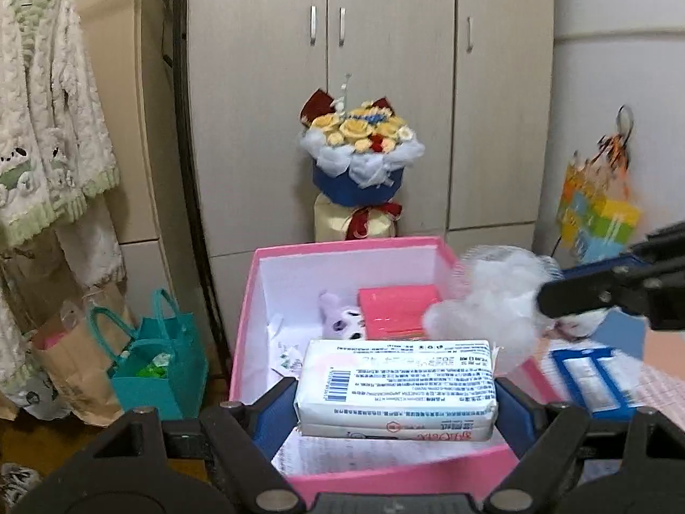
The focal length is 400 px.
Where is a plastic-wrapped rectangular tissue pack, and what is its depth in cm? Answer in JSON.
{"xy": [359, 389], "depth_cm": 13.6}
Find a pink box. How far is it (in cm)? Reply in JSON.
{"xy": [287, 278], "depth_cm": 43.5}
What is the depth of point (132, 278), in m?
1.081
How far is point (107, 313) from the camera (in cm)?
87.4
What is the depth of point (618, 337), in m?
0.477
